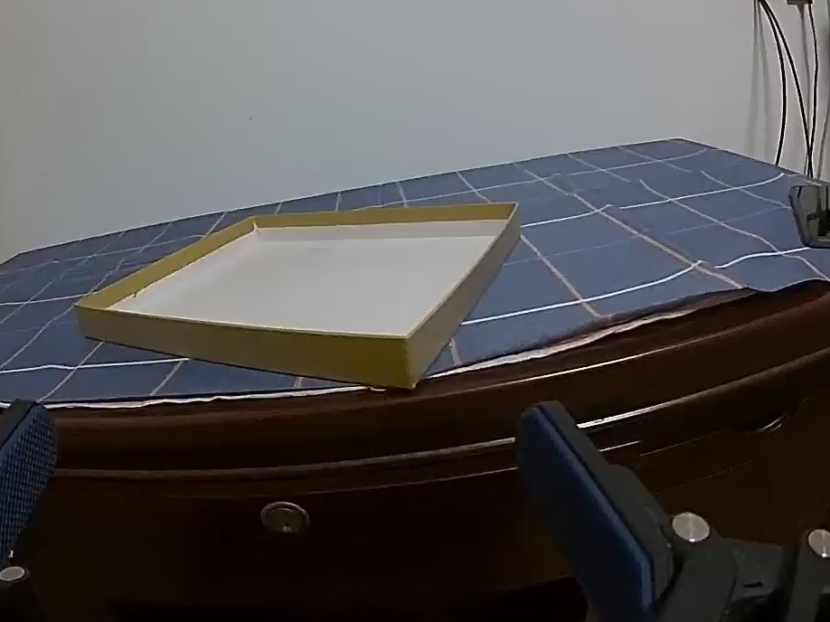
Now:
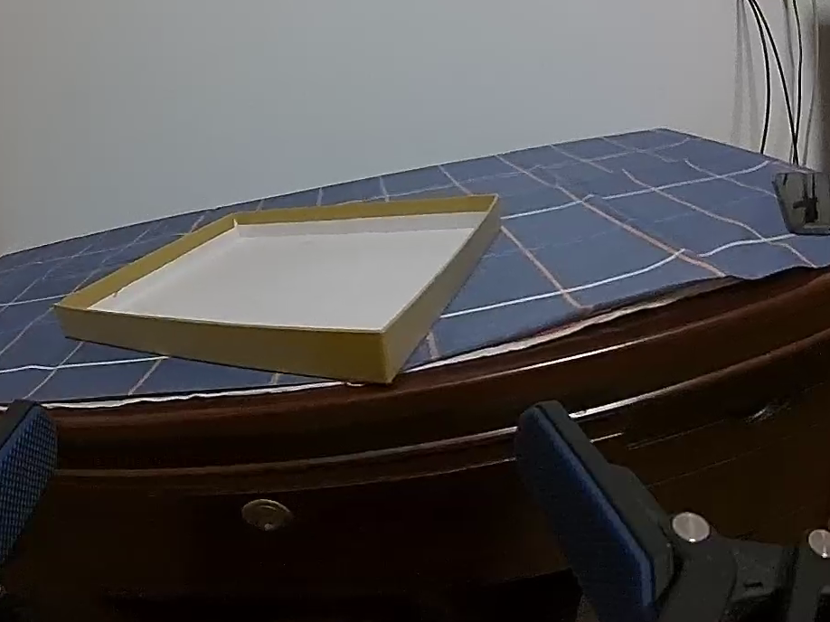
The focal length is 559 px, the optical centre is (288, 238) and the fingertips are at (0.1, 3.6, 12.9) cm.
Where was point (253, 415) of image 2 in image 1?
[274, 418]
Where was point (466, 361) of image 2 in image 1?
[488, 368]
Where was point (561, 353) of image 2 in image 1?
[581, 362]
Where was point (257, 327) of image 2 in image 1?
[279, 331]
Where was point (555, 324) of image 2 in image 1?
[575, 333]
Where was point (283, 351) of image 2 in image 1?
[306, 355]
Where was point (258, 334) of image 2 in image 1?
[280, 337]
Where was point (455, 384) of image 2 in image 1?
[476, 390]
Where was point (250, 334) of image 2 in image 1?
[273, 338]
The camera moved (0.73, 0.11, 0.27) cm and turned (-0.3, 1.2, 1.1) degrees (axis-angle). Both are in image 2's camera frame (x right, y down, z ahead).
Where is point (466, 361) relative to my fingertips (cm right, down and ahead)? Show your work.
Same point in image 1: (488, 368)
Lens distortion: too large to triangulate
Estimated depth ~ 28.7 cm
Right of the camera ~ 9.7 cm
Down from the camera ~ 6.7 cm
Offset = (right, down, depth) - fingertips = (9.7, 6.7, 28.7) - (0.1, 3.6, 12.9) = (9.6, 3.1, 15.8) cm
Between the fingers? no
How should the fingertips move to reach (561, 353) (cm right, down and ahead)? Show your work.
Same point in image 1: (581, 362)
Lens distortion: too large to triangulate
Estimated depth ~ 26.5 cm
Right of the camera ~ 14.4 cm
Down from the camera ~ 6.1 cm
Offset = (right, down, depth) - fingertips = (14.4, 6.1, 26.5) - (0.1, 3.6, 12.9) = (14.3, 2.5, 13.6) cm
Between the fingers? no
